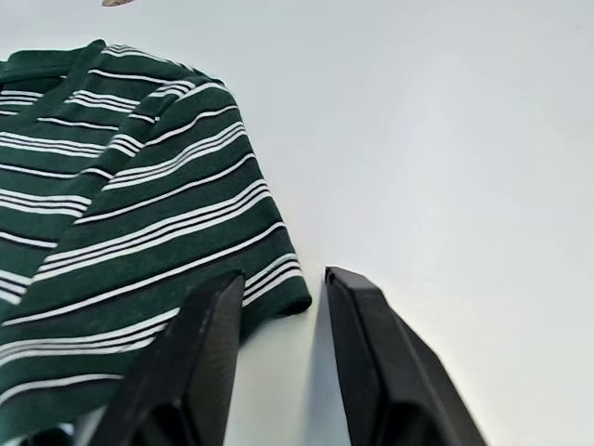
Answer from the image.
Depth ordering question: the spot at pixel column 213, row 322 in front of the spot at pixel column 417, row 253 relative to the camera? Yes
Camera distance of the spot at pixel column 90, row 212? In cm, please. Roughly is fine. Roughly 12cm
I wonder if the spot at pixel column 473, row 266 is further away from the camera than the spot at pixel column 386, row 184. No
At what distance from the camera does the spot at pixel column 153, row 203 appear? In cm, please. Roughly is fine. Roughly 12cm
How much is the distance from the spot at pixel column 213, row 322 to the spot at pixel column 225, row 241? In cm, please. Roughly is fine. Roughly 5cm
